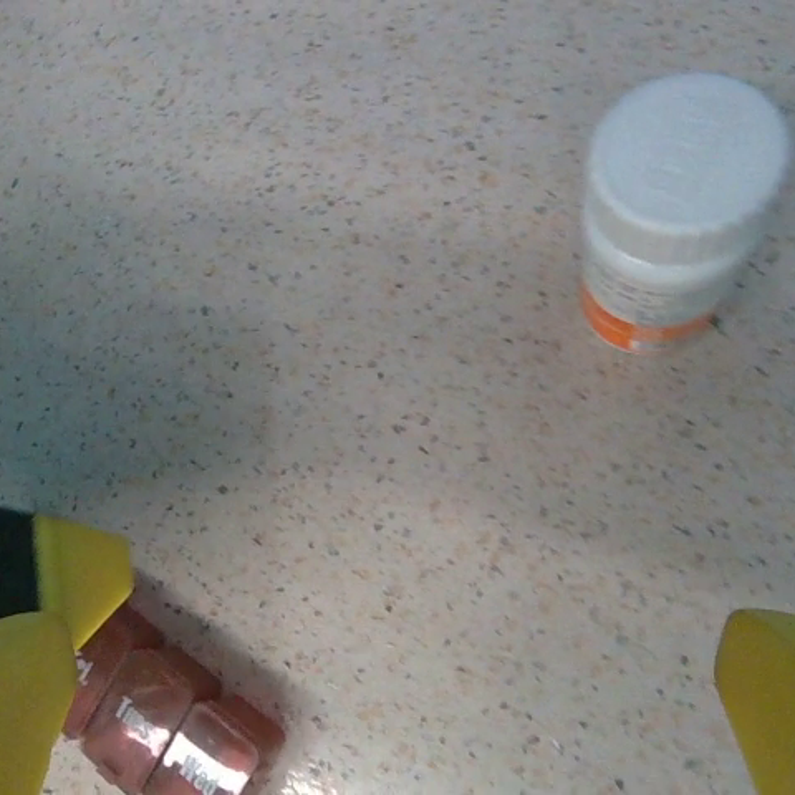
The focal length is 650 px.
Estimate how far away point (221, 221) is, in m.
0.274
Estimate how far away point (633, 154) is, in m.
0.144
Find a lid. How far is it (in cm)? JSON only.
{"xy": [688, 161], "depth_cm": 14.0}
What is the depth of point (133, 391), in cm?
26.6
